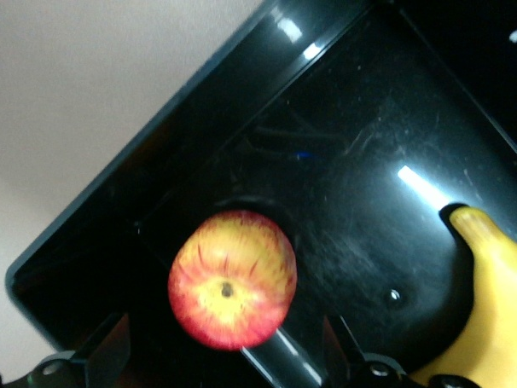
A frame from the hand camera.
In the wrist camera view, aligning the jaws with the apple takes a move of 0.4 cm right and 3.2 cm up.
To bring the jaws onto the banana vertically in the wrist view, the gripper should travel 2.4 cm down.
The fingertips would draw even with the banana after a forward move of 2.0 cm.
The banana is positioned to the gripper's right.
